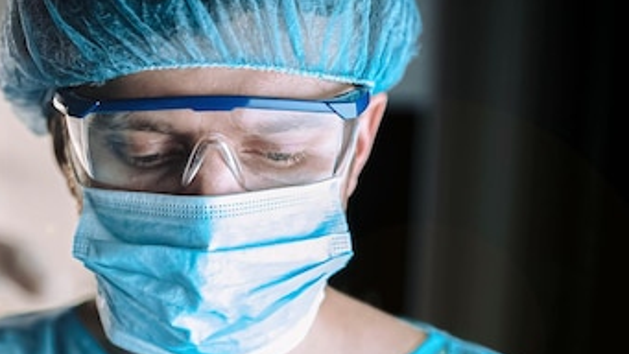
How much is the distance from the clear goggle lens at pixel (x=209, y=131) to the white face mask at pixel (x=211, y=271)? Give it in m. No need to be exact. Close to 0.07 meters.
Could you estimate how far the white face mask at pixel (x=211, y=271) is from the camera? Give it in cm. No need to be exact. Close to 67 centimeters.
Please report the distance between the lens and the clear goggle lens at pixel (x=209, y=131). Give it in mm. It's about 665 millimeters away.
